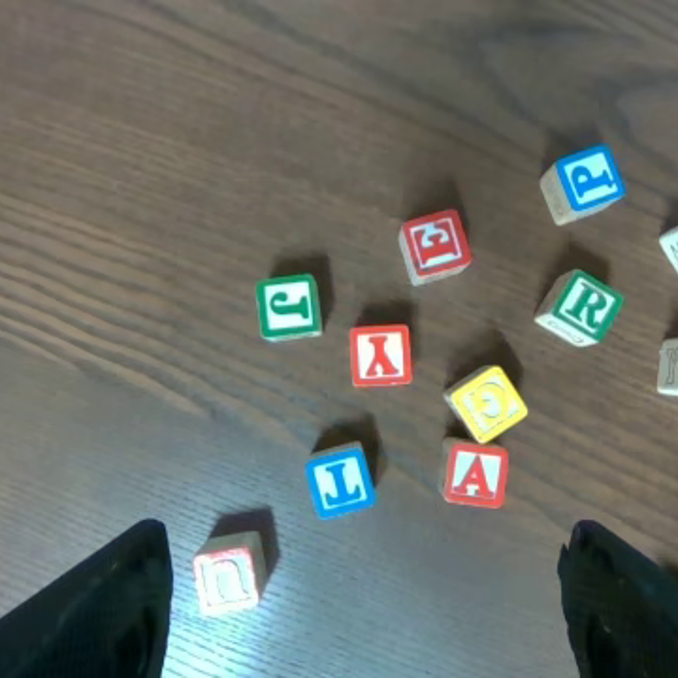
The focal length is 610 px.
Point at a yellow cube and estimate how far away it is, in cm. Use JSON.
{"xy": [484, 402], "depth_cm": 31.2}
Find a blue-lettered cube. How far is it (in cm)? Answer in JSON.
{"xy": [339, 471], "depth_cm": 30.9}
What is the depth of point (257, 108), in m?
0.350
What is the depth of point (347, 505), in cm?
30.9
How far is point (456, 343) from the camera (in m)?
0.343
